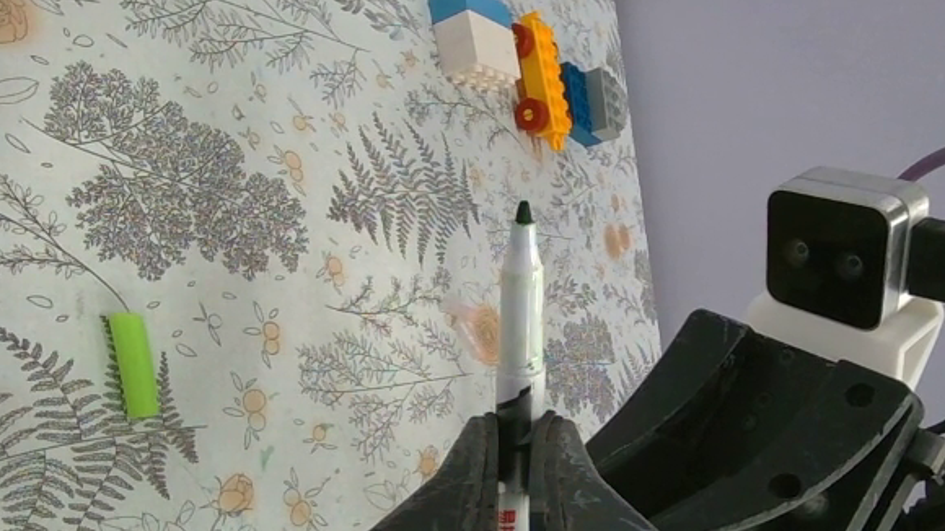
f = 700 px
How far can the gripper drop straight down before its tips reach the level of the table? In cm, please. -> 20
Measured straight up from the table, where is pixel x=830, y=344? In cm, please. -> 25
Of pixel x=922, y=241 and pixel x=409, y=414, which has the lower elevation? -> pixel x=409, y=414
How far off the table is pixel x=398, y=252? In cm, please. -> 0
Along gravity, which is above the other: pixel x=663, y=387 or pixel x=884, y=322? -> pixel x=884, y=322
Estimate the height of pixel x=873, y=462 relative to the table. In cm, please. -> 26
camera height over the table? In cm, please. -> 28
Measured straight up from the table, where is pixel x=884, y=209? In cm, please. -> 27
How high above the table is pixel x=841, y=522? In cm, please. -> 25
